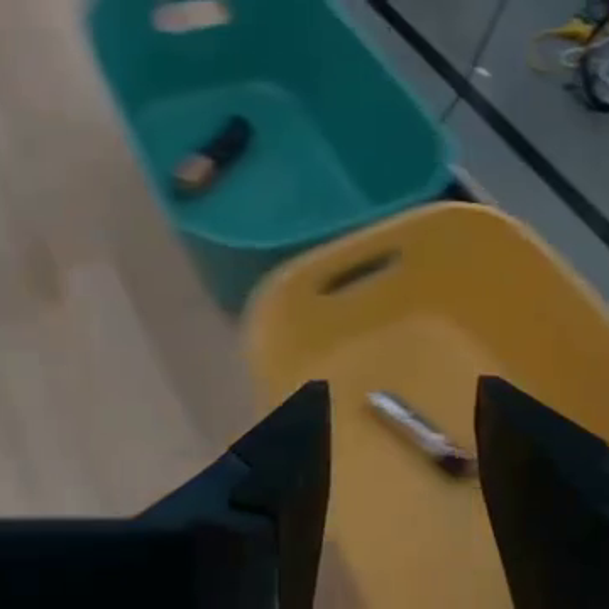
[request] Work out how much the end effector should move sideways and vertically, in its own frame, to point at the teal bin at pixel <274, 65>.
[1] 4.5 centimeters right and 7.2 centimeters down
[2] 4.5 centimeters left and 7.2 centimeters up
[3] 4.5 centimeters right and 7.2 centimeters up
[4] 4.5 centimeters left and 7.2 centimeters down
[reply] [2]
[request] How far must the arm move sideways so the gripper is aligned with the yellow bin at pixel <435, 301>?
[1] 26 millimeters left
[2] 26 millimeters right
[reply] [2]
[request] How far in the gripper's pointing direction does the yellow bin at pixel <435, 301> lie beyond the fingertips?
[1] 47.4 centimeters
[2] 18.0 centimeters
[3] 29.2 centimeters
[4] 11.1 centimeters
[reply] [4]
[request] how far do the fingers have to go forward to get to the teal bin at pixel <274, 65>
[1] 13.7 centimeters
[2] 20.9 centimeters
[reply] [2]
